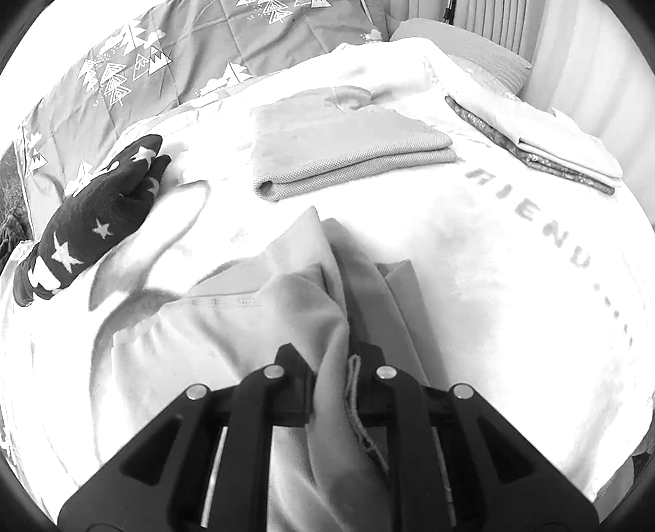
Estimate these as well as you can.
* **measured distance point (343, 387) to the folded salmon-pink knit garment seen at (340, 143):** 8 in
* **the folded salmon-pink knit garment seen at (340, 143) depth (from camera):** 8 in
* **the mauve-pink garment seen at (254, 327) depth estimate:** 5 in
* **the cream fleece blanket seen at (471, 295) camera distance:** 5 in
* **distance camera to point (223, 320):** 6 in
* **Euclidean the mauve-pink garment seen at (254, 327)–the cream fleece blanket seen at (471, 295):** 5 in
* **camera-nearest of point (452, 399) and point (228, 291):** point (452, 399)
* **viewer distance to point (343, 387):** 3 in
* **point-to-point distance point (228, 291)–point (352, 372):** 4 in
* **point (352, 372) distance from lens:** 3 in
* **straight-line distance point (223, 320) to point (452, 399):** 5 in
